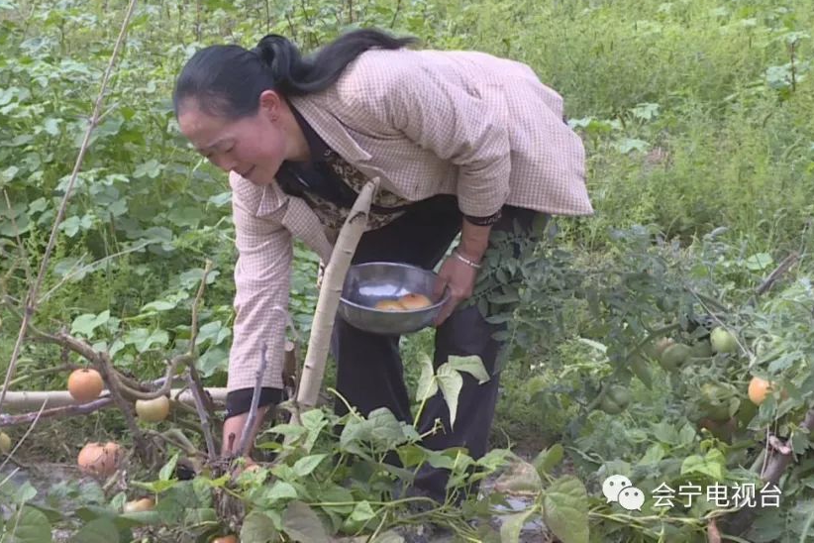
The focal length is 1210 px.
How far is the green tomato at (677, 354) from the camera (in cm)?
256.4
